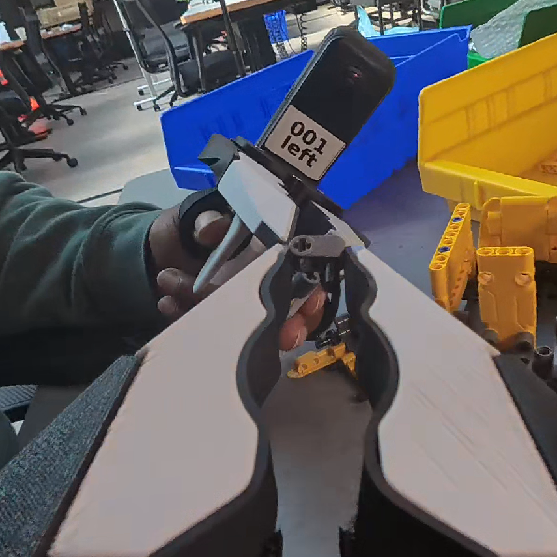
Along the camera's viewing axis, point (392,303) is 11cm out.
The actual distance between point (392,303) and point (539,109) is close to 43cm.
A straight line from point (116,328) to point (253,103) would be 36cm long.
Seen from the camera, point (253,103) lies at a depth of 64cm.
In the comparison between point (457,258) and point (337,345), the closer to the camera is point (457,258).
